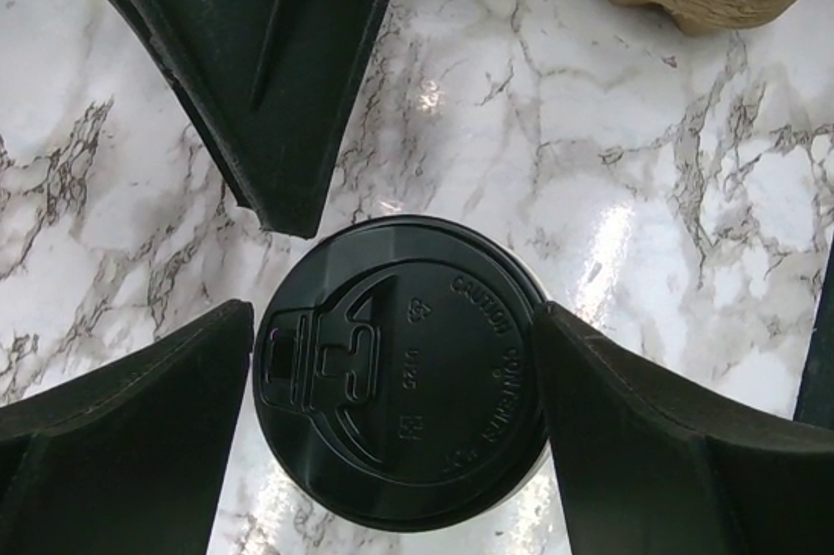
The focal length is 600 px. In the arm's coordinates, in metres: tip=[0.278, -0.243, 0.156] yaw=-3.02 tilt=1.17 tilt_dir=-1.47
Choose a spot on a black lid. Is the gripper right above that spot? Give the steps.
Black lid: pixel (397, 386)
Where the gripper would land: (391, 327)
Offset right in the image ≈ 0.001 m
Offset up in the image ≈ -0.016 m
Image right, in the arm's axes = (cos(yaw), sin(yaw)) = (cos(-3.02), sin(-3.02)) = (-0.993, -0.121)
Image up, in the arm's axes = (-sin(yaw), cos(yaw)) = (0.121, -0.993)
Move = offset right × image right + offset up × image up = 0.001 × (-0.993, -0.121) + (-0.016) × (0.121, -0.993) = (-0.003, 0.016) m
Goal = tip + move = (0.278, -0.243) + (-0.003, 0.016) = (0.275, -0.227) m
Length of the move = √((-0.003)² + 0.016²) = 0.016 m
Lined up (within 0.02 m)? 0.016 < 0.02, so yes
